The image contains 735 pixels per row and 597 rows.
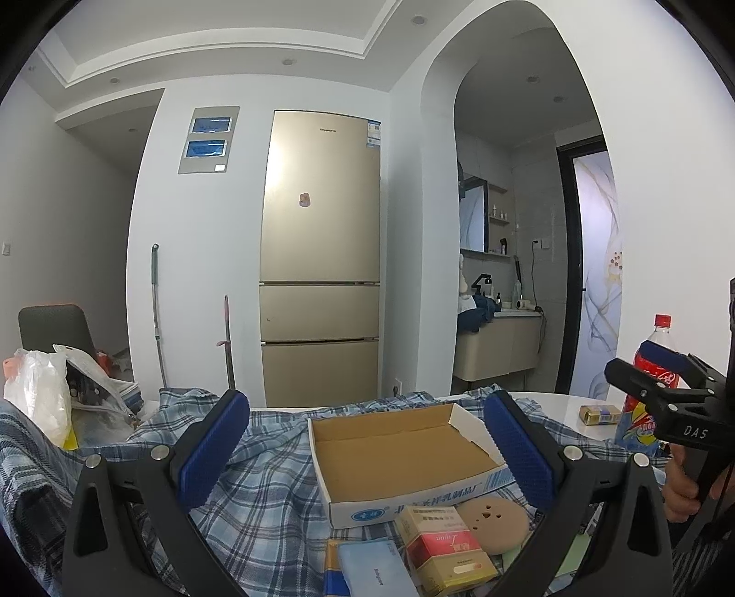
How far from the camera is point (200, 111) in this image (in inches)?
49.90

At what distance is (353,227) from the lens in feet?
3.893

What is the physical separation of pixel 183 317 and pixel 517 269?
2519mm

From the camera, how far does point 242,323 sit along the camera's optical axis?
1.527 meters

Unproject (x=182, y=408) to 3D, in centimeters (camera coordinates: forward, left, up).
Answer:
(35.4, 29.0, -15.5)

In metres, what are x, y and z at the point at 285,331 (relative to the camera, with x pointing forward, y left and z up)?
(1.140, 0.339, -0.091)

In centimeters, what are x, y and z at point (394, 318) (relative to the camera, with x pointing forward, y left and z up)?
(171.2, -16.5, -5.5)

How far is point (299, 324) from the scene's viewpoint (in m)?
1.155

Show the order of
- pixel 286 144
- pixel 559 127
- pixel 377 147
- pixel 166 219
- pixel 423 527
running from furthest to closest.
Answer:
pixel 559 127 > pixel 166 219 > pixel 377 147 > pixel 286 144 > pixel 423 527

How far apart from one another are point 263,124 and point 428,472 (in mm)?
1936

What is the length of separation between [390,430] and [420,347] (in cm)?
106.6

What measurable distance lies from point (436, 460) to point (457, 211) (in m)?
1.397

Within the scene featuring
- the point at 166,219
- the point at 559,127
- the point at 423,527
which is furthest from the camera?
the point at 559,127

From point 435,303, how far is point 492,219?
44.60 inches

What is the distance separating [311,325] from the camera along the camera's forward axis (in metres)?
1.171

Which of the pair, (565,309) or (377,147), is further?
(565,309)

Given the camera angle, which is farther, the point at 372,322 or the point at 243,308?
the point at 243,308

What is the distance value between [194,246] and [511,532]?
1764 millimetres

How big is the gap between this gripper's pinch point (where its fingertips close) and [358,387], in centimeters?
117.7

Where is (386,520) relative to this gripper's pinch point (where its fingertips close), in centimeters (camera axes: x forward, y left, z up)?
(9.0, -1.8, -17.2)

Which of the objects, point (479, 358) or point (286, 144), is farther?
point (479, 358)

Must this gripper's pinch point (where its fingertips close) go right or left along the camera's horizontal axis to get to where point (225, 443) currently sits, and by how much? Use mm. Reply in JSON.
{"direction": "left", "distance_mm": 49}

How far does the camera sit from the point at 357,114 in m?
1.631

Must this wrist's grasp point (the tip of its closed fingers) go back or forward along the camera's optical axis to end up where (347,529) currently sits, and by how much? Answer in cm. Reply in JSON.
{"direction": "forward", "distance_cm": 7.9}

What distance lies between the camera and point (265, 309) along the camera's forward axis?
43.48 inches

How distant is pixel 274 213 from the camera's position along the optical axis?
1.074 meters

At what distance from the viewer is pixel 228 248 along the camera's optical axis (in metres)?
1.462
